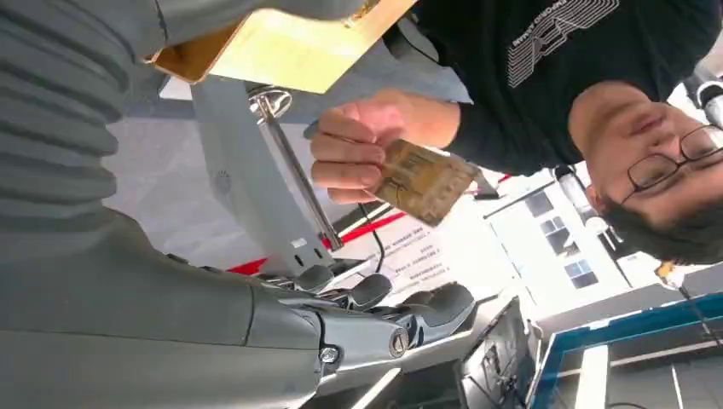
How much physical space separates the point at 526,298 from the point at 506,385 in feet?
9.461

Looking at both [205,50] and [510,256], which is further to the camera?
[510,256]

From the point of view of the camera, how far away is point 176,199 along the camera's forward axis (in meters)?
2.696

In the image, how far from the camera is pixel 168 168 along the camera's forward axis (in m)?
2.202

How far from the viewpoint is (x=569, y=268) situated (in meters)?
5.481

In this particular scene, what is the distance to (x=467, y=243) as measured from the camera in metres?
5.708

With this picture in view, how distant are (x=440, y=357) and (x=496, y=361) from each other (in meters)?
3.087

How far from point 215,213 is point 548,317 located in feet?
16.031

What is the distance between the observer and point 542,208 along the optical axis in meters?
5.631

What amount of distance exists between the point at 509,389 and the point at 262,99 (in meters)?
3.041

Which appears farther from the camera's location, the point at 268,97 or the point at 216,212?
the point at 216,212

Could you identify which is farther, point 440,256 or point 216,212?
point 440,256

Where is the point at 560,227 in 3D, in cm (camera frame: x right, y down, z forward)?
(298.4, 31.4, 552.0)

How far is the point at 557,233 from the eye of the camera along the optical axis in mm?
5552

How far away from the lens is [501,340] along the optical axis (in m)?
3.173

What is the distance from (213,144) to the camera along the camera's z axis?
144.5cm

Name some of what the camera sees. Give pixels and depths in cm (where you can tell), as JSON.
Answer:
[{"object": "card", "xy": [423, 181]}, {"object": "white sheet", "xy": [418, 256], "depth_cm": 604.0}]

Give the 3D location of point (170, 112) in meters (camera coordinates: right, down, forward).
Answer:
(-0.904, -0.444, 1.725)
